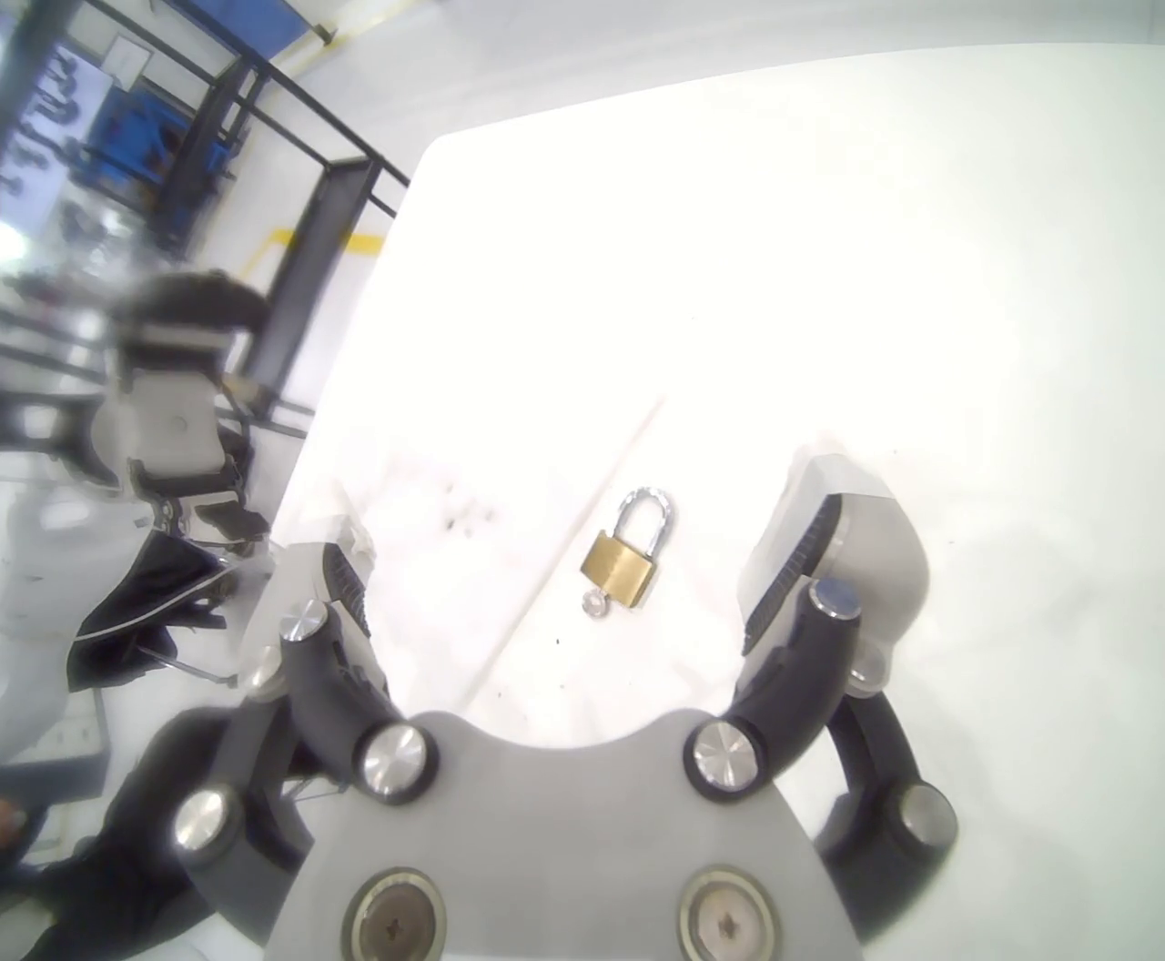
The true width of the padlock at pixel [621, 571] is 5 cm.
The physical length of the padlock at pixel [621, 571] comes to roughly 10 cm.
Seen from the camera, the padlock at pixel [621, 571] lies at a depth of 29 cm.
